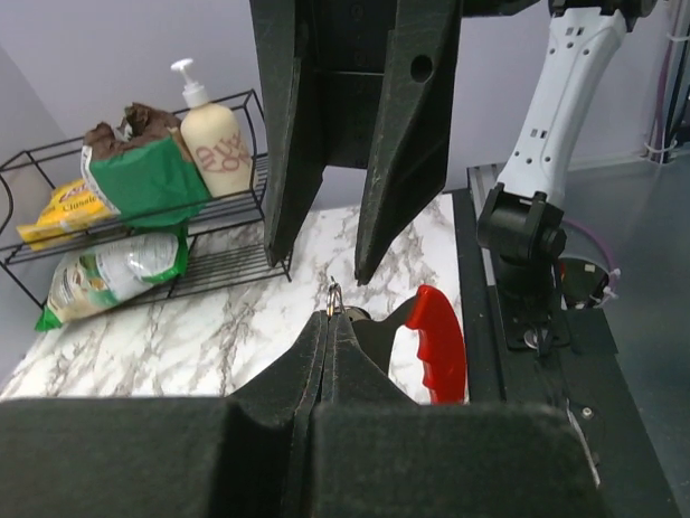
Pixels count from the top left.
Query: Depth reading at the spot at pixel [671, 237]? (in cm)
Result: 57.2 centimetres, roughly.
Query: Give me the depth of the spot at pixel [556, 135]. (in cm)
Result: About 44.2 centimetres.
Query: How far away from the viewer does the spot at pixel [31, 121] sit? (in cm)
Result: Around 78.9 centimetres.
Query: Where along the depth axis is the spot at pixel [655, 187], counting from the camera? (in cm)
Result: 65.1 centimetres from the camera.
Query: Depth of the spot at pixel [142, 86] from the viewer? (in cm)
Result: Estimated at 77.7 centimetres.
Query: Can you estimate how far the spot at pixel [671, 237] is from the spot at pixel [440, 24]? (in cm)
Result: My estimate is 58.4 centimetres.
